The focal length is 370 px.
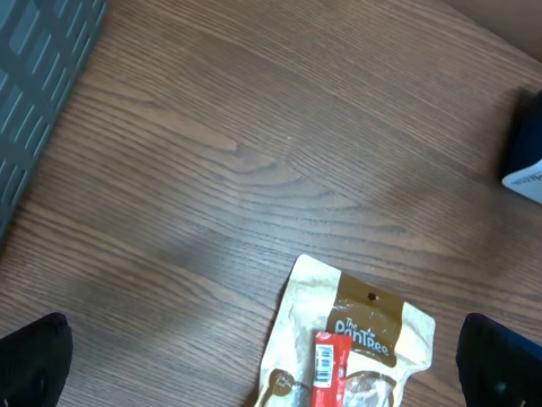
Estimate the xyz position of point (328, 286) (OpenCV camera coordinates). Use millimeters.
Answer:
(51, 75, 334)

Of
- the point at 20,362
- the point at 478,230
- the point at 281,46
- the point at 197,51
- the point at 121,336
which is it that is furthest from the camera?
the point at 478,230

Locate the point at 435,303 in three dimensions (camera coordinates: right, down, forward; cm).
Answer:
(16.4, 10.0, 37.1)

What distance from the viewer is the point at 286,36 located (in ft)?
1.18

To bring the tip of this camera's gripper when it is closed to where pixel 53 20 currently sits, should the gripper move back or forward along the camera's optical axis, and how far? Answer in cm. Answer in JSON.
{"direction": "forward", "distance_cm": 12.2}

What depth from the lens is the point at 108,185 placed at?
305mm

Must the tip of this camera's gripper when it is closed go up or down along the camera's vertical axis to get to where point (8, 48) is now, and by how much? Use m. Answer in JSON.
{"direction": "up", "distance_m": 0.114}

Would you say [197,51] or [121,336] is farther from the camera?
[197,51]

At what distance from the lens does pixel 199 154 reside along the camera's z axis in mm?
327

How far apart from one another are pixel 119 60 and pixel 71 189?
12.0 cm

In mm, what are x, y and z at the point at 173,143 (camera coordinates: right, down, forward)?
(-87, -53, 322)

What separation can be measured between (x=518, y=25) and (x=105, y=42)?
0.43 meters

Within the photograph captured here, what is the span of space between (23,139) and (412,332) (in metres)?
0.35

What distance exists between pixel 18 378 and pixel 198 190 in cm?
25.5

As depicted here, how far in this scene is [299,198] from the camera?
0.35 metres

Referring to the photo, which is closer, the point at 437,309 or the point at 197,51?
the point at 197,51

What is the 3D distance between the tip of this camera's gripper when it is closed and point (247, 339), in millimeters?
242

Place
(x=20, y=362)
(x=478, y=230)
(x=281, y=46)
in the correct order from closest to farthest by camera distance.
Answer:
(x=20, y=362)
(x=281, y=46)
(x=478, y=230)

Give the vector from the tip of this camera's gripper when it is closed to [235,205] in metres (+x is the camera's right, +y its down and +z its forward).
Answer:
(-0.028, -0.032, 0.236)

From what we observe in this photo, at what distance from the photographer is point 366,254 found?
0.36m

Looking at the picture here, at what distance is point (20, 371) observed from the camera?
7.4cm

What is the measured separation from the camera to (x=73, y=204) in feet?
0.97

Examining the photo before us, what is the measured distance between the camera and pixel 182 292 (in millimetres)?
311

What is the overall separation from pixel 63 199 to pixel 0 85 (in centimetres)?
12.6

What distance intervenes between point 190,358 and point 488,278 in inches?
12.27

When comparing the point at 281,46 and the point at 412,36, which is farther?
the point at 412,36

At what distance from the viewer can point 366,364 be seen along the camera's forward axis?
0.31 m
